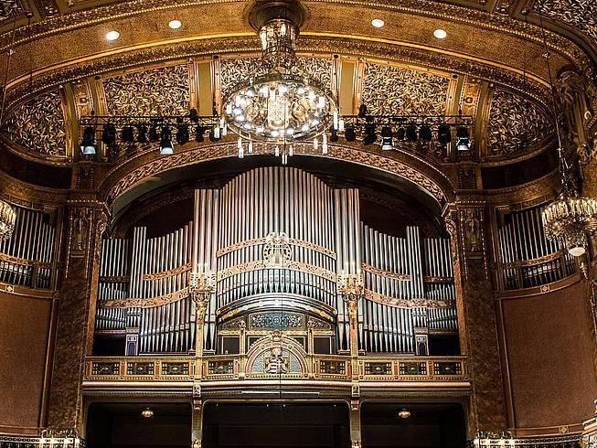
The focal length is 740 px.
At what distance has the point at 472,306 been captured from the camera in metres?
14.7

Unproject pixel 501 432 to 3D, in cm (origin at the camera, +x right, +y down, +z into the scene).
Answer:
(372, 384, 1363)

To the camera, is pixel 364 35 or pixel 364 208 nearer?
pixel 364 35

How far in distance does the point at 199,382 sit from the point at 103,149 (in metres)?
5.45

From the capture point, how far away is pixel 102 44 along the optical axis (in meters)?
13.6

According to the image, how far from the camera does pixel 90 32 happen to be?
13.1m

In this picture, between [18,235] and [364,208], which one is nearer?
[18,235]

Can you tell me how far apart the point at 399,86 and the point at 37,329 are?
8554 mm

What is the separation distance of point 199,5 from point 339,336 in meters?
6.75

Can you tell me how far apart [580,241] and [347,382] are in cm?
528

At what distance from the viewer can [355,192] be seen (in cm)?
1658

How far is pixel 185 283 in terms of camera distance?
1532 centimetres

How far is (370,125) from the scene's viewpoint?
13940 millimetres

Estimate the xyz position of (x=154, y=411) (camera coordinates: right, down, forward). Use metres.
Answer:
(-3.16, 4.13, 15.98)

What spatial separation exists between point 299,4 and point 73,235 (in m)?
6.43

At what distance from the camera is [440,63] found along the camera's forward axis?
14.2 metres

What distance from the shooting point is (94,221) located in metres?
15.2

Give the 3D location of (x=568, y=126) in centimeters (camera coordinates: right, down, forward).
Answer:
(473, -170, 1339)

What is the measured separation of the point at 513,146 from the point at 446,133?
2235 mm

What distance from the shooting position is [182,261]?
15730 mm
